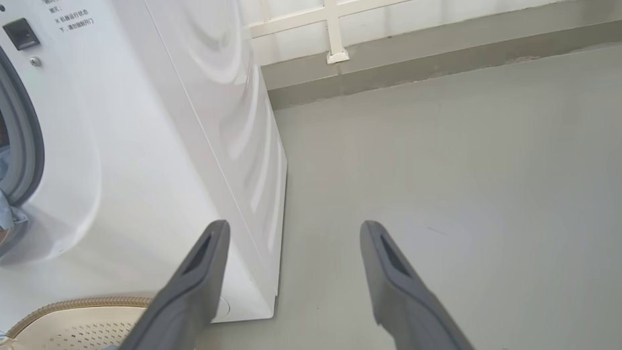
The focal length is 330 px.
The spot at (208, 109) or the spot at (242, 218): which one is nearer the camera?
The spot at (208, 109)

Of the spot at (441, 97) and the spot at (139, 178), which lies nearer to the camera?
The spot at (139, 178)

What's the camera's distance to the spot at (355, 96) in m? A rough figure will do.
1.03 metres

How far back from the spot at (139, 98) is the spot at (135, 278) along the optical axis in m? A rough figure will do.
0.15 metres

